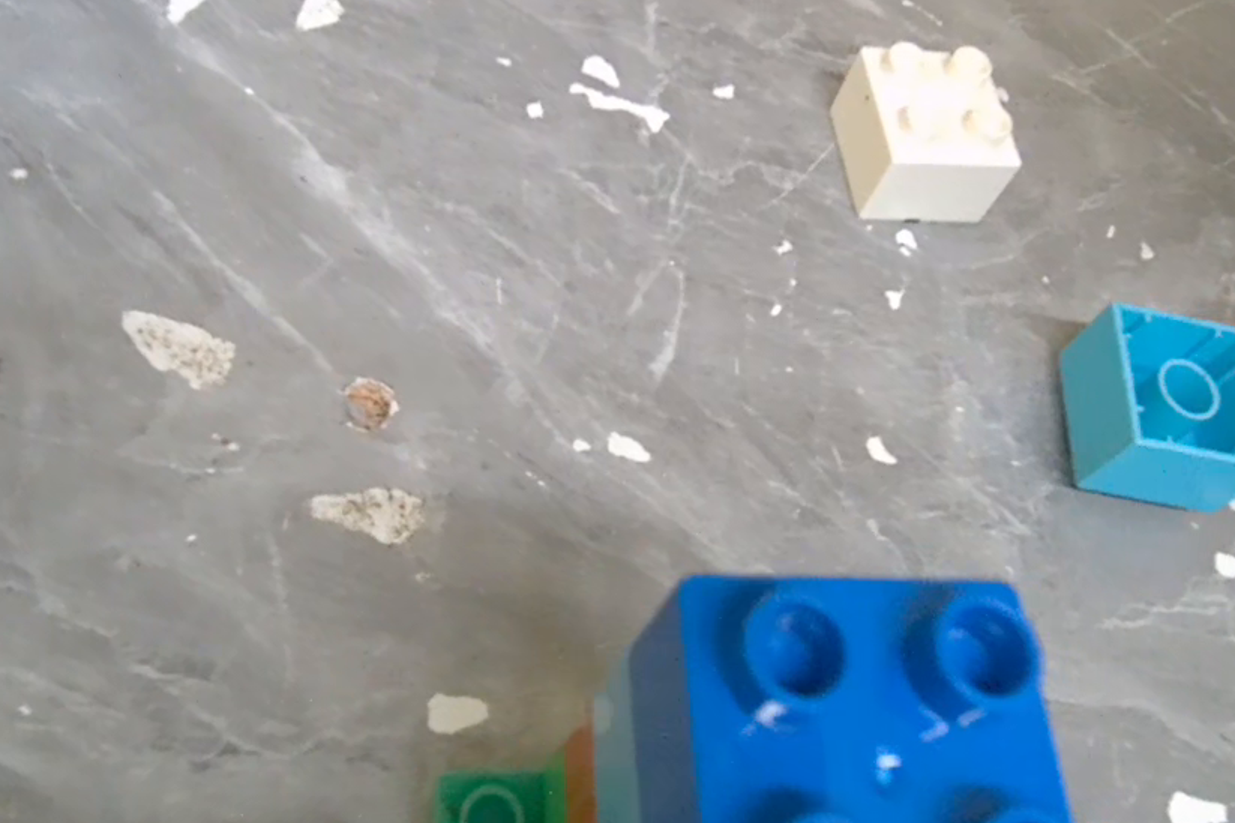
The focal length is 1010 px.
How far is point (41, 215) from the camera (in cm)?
19.6
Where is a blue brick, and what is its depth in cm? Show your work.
Location: (1163, 389)
Opposite edges: (1153, 502), (1187, 319)
Size in the image = √((1187 - 1153)² + (502 - 319)²) = 186 px
True size ≈ 3.8 cm
Depth = focal length · true size / size in the image = 1010 · 3.8 / 186 = 20.6 cm
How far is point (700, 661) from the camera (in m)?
0.093
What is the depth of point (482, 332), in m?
0.204
